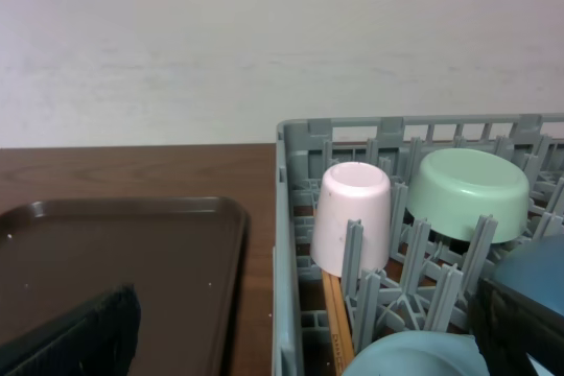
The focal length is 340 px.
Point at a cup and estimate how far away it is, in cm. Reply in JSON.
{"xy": [354, 198], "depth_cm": 26.3}
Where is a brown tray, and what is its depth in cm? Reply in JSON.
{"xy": [64, 249], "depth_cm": 36.6}
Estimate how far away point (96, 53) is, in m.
0.540
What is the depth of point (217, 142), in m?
0.621
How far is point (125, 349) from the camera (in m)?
0.087
